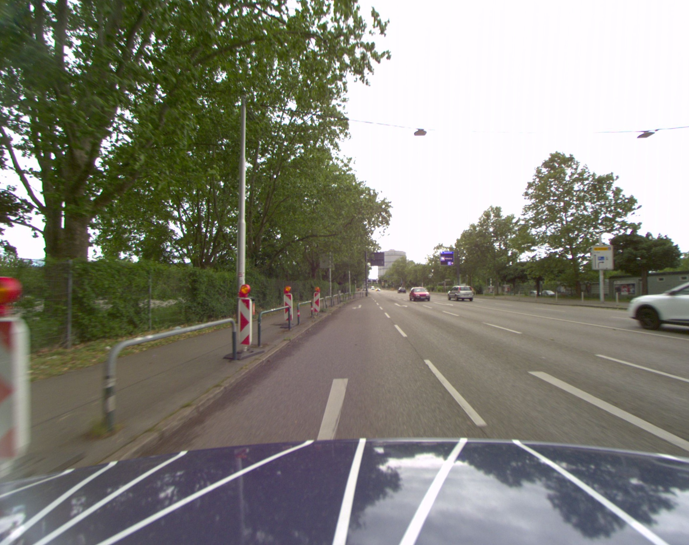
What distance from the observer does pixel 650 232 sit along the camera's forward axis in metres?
21.4

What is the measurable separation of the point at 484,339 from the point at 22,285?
422 inches

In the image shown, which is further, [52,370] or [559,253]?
[559,253]

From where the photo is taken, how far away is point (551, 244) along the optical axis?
25436 mm

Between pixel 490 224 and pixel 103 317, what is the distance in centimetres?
4662

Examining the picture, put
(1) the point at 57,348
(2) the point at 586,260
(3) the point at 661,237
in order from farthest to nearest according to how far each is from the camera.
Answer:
(2) the point at 586,260
(3) the point at 661,237
(1) the point at 57,348

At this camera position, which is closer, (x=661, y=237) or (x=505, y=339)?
(x=505, y=339)

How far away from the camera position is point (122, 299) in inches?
336

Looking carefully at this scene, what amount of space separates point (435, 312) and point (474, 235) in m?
34.5

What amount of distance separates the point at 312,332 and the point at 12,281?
306 inches

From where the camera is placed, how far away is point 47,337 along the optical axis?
6661 millimetres

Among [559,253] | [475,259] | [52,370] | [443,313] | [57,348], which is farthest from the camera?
[475,259]

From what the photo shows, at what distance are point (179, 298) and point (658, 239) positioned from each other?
100 ft

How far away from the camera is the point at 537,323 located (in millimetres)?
11370

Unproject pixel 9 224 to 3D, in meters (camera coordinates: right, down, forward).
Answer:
(-13.77, -1.91, 13.44)

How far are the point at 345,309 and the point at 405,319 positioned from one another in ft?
31.5

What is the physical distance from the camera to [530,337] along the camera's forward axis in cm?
847

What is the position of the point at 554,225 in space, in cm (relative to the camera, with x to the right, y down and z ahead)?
(2022, -444, 2757)

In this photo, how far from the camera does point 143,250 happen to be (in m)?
27.9

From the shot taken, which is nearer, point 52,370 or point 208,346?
point 52,370

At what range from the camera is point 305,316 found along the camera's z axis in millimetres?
16478

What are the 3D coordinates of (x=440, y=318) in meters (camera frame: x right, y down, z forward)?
(4.78, 2.27, 14.34)

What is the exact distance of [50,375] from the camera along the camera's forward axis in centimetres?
567
